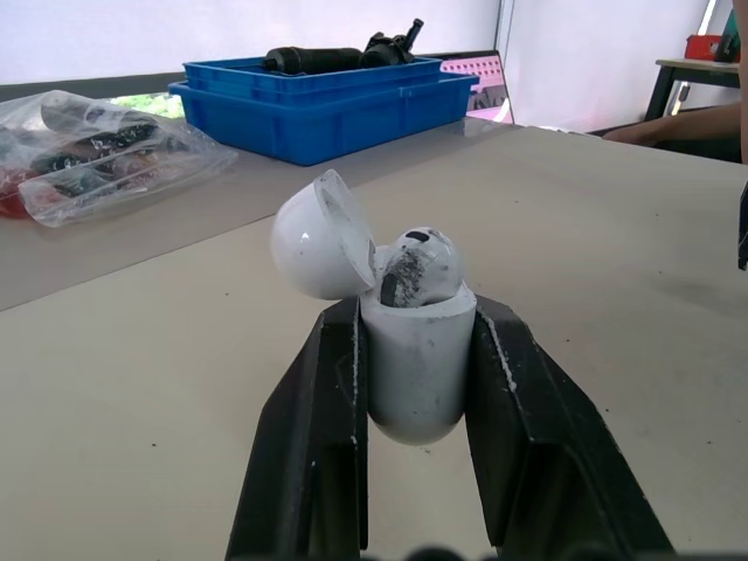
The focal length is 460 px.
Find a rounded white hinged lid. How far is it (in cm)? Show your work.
Location: (320, 239)
Edges: (292, 197), (357, 294)
Apparent span = √((357 - 292)² + (294 - 197)²) = 117 px
True span ≈ 1.9 cm
Distance = focal length · true span / apparent span = 460 · 1.9 / 117 = 7.5 cm
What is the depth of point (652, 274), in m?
0.282
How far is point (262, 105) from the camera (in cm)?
44.8
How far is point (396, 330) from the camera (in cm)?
7.3
